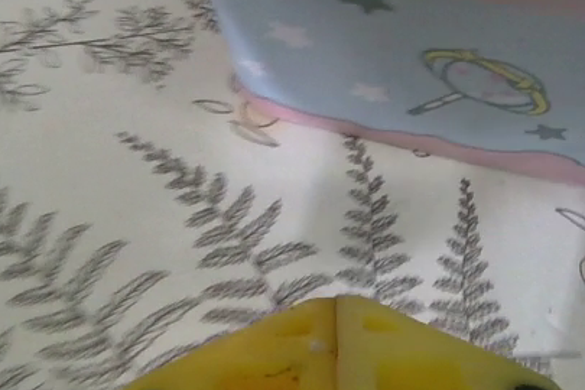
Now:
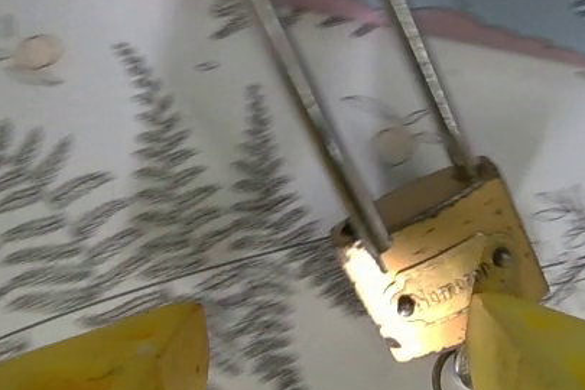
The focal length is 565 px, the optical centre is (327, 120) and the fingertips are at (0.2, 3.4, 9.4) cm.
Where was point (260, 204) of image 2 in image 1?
[459, 307]
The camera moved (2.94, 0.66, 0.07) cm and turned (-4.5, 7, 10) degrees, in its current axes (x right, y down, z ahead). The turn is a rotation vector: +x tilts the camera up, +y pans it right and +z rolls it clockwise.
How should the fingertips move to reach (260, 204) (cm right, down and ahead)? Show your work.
Same point in image 1: (459, 307)
Lens distortion: small
With the camera's turn undone = (459, 307) rotated by (4.5, -7, -10) degrees = (411, 237)
Parallax in x = 411 - 260 = 151 px
Pixels from centre = 411 - 327 = 84 px
Depth = (focal length * move right - pixels from centre * move ahead) / parallax = (565 * 2.94 - 84 * 0.07) / 151 = (1661.1 - 5.88) / 151 = 1655.22 / 151 = 11.0 cm
Right of the camera = (x - centre x) * depth / focal length = (260 - 327) * 11.0 / 565 = -1.3 cm
Down from the camera = (y - centre y) * depth / focal length = (204 - 120) * 11.0 / 565 = 1.6 cm
Offset = (right, down, depth) - fingertips = (-1.3, 1.6, 11.0) - (0.2, 3.4, 9.4) = (-1.5, -1.8, 1.6) cm
Would the fingertips close on that exact spot? no
